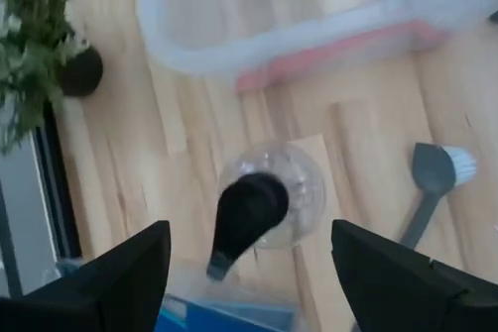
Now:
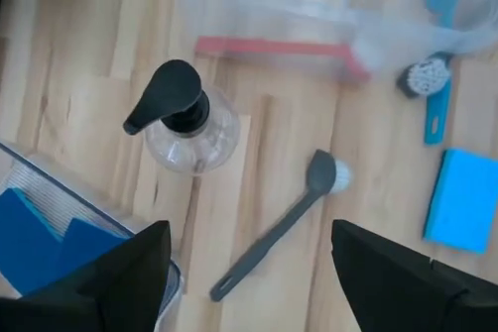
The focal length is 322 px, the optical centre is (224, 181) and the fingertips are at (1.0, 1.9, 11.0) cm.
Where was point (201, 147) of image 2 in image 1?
[293, 219]
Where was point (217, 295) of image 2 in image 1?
out of view
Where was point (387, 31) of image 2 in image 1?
out of view
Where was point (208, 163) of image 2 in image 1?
[304, 227]
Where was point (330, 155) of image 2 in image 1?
[436, 145]
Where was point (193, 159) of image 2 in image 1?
[289, 232]
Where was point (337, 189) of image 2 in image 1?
[463, 182]
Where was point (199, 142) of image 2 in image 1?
[290, 218]
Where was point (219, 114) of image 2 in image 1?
[292, 171]
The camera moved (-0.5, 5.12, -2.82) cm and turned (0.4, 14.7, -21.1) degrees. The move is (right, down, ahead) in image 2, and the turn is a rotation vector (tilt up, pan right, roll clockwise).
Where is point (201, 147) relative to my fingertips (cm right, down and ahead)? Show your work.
In image 1: (293, 219)
Lens distortion: small
Without the rotation = (293, 219) rotated by (-0.4, -14.7, 21.1) degrees = (193, 228)
Disparity in y = 228 − 147 = 81 px
Pixels from centre = 228 − 181 = 47 px
Depth = (focal length × move down − pixels from centre × move ahead) ÷ disparity = (322 × 5.12 − 47 × (-2.82)) ÷ 81 = (1648.64 − (-132.54)) ÷ 81 = 1781.18 ÷ 81 = 22.0 cm
Right of the camera = (x − centre x) × depth ÷ focal length = (201 − 224) × 22.0 ÷ 322 = -1.6 cm
Down from the camera = (y − centre y) × depth ÷ focal length = (147 − 181) × 22.0 ÷ 322 = -2.3 cm
Offset = (right, down, depth) − fingertips = (-1.6, -2.3, 22.0) − (1.0, 1.9, 11.0) = (-2.6, -4.2, 11.0) cm
Between the fingers? no
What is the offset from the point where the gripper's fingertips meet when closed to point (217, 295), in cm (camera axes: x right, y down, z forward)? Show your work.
In image 1: out of view, so can't triangulate
Depth by eye ≈ 34.3 cm
Right of the camera ≈ -0.7 cm
Down from the camera ≈ 12.3 cm
Offset = (right, down, depth) − fingertips = (-0.7, 12.3, 34.3) − (1.0, 1.9, 11.0) = (-1.7, 10.4, 23.3) cm
Between the fingers? no
